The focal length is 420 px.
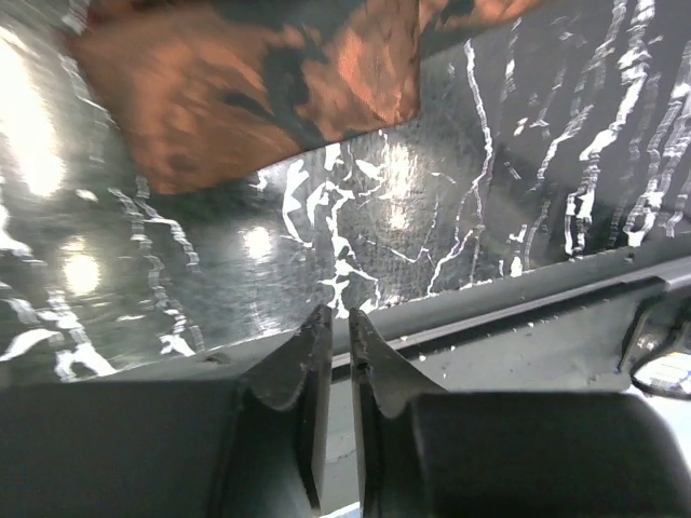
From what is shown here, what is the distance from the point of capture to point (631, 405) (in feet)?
0.111

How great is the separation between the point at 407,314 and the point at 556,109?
13.3 centimetres

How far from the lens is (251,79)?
4.04 inches

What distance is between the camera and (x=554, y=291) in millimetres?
298

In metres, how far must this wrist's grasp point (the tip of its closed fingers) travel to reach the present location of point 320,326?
0.025

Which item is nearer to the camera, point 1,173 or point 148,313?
point 1,173

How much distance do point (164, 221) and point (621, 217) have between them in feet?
0.897

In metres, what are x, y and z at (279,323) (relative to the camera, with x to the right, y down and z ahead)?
(-0.033, 0.029, 0.206)

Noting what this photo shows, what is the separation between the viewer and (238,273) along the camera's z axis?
0.186m

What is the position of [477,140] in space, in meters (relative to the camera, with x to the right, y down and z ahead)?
(0.063, -0.059, 0.202)

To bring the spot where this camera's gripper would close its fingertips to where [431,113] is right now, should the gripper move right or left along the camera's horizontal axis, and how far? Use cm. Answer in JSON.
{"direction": "right", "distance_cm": 3.9}

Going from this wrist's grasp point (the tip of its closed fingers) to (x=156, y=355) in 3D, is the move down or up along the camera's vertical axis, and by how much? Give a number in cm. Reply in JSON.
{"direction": "down", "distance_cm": 2.2}

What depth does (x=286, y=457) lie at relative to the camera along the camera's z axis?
0.066 meters

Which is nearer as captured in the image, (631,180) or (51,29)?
(51,29)

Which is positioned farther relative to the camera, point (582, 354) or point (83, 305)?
point (582, 354)

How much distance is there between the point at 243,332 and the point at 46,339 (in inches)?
3.09

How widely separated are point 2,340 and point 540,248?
0.888ft

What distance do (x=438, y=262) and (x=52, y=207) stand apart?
175mm

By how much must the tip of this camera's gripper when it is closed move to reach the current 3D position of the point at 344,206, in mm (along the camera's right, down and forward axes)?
(1, -45, 42)

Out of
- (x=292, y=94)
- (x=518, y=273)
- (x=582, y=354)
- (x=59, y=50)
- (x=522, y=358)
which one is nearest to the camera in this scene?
(x=292, y=94)

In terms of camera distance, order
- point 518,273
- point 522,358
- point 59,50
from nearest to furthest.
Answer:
point 59,50, point 518,273, point 522,358

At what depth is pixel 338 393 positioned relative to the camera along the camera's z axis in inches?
9.60

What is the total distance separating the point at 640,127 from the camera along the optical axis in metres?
0.241

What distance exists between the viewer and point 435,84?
0.180 meters

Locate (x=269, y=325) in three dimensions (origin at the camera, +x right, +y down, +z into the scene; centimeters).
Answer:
(-3.8, 3.0, 20.5)

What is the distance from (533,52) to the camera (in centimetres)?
19.1

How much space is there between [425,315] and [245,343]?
106mm
